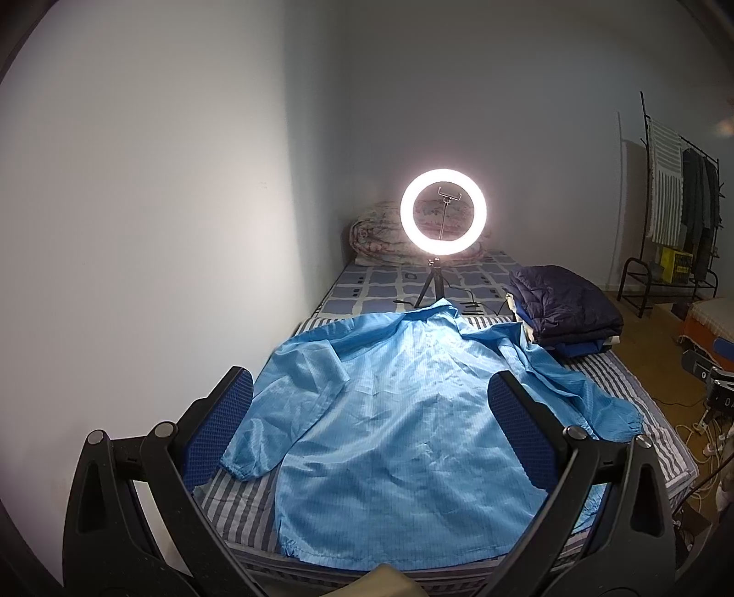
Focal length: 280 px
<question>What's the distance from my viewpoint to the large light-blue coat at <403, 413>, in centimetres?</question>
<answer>about 50.4 centimetres</answer>
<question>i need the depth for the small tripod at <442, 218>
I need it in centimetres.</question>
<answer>about 84.4 centimetres</answer>
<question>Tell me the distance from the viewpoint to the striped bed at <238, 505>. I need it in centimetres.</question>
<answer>about 32.0 centimetres</answer>
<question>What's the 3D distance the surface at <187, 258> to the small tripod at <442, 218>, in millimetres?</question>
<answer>about 708 millimetres</answer>
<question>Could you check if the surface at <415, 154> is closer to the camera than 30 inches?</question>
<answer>no</answer>
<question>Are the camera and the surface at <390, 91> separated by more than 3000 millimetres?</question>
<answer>no</answer>
